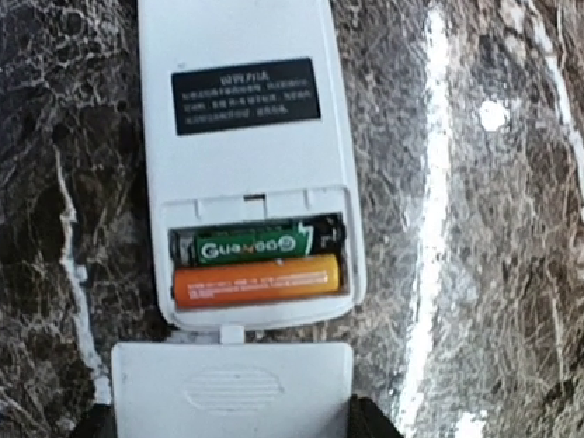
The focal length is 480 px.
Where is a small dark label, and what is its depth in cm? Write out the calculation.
Location: (257, 94)
Opposite edges: (174, 105), (314, 87)
Span in the image = sqrt((314 - 174)^2 + (105 - 87)^2) = 141 px
Actual span: about 3.6 cm
Depth = focal length * actual span / span in the image = 480 * 3.6 / 141 = 12.3 cm
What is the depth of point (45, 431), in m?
0.130
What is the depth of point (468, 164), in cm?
13.5
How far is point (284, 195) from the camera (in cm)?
12.1
